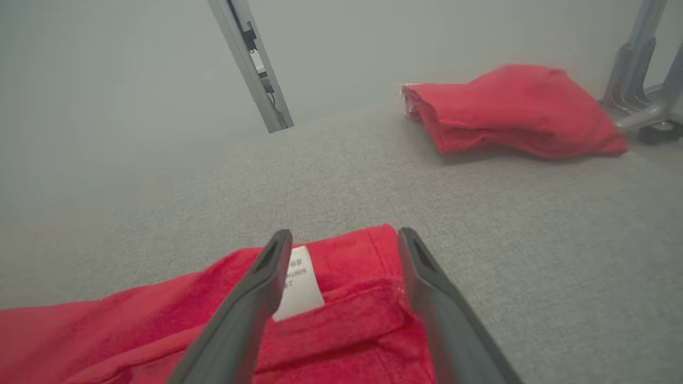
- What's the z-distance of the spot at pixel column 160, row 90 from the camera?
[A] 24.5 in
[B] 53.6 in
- A
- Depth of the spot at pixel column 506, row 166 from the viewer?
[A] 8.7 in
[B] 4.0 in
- A
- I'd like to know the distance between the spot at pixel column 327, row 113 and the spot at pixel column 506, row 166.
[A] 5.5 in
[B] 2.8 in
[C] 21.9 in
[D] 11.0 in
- C
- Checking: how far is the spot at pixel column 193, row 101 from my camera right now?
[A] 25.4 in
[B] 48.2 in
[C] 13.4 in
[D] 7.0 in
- A
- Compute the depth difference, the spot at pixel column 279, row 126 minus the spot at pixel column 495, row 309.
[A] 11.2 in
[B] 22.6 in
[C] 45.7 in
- B
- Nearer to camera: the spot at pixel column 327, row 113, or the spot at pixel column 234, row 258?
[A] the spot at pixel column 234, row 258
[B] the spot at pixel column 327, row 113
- A
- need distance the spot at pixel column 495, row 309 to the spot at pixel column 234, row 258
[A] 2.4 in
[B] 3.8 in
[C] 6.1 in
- C
